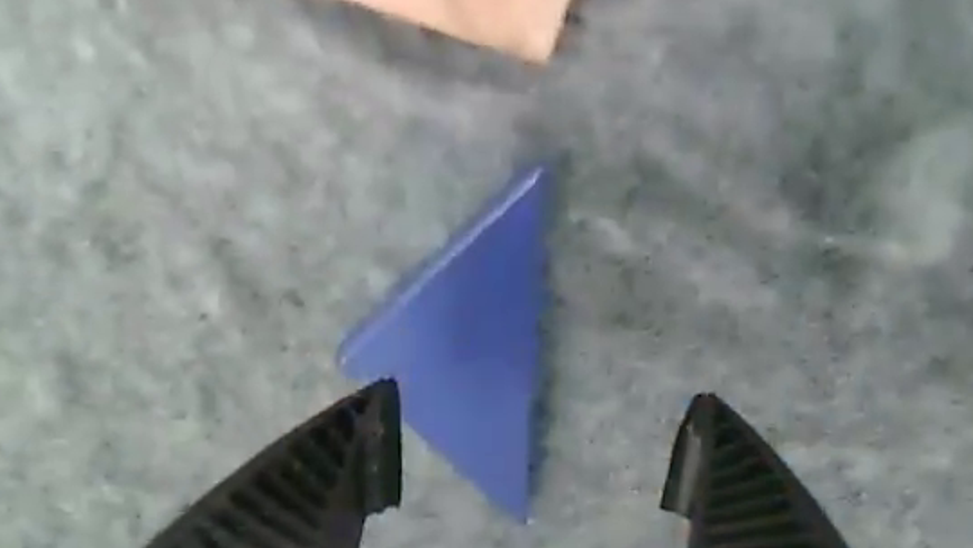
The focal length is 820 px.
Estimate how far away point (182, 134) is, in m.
0.14
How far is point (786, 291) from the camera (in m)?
0.15
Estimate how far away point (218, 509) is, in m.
0.10
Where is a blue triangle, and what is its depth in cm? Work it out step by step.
Pixel: (476, 336)
Endpoints: (350, 329), (542, 342)
Size in the image = √((542 − 350)² + (342 − 329)²) = 192 px
Actual size ≈ 3.5 cm
Depth = focal length × actual size / size in the image = 820 × 3.5 / 192 = 14.9 cm
